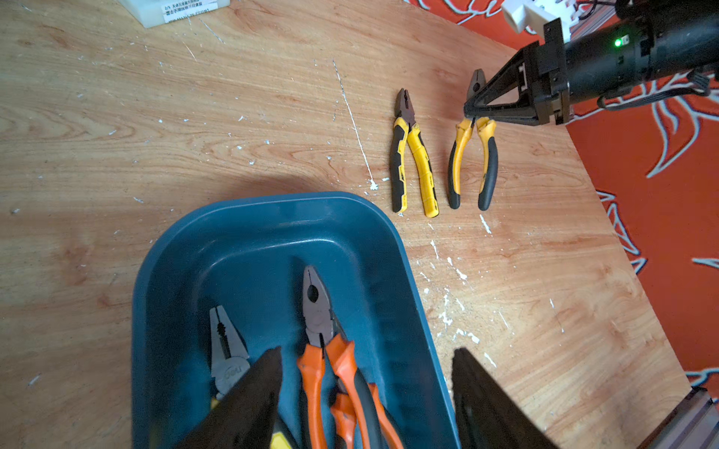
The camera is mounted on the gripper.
1. Which way is the yellow-and-black pliers near x=485, y=125, left or right of the gripper jaws?
right
2. If I want the jaws centered on the yellow-and-black pliers near x=485, y=125 vertically in the wrist view, how far up or down do I go? (in mm)
43 millimeters up
3. how far ahead of the gripper tips is the yellow-and-black pliers near x=485, y=125 along its axis
(in mm)
262 millimeters
